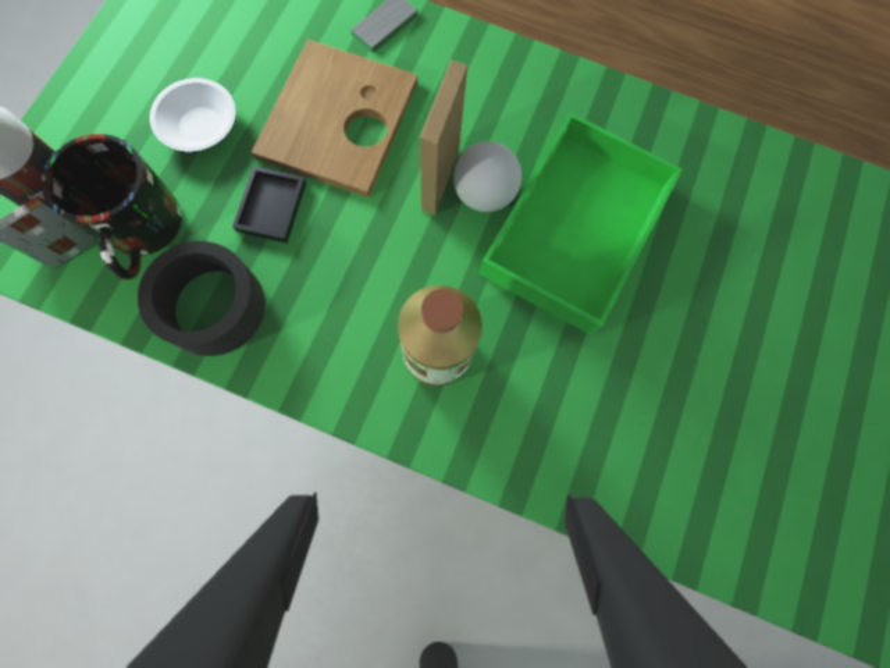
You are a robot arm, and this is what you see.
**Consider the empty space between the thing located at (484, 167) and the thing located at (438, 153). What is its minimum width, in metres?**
0.008

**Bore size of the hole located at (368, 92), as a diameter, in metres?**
0.019

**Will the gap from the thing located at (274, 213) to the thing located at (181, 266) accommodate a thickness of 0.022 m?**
yes

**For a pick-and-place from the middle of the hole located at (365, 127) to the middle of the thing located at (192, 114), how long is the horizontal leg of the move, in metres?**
0.180

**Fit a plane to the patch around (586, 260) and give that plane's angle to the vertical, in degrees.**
90

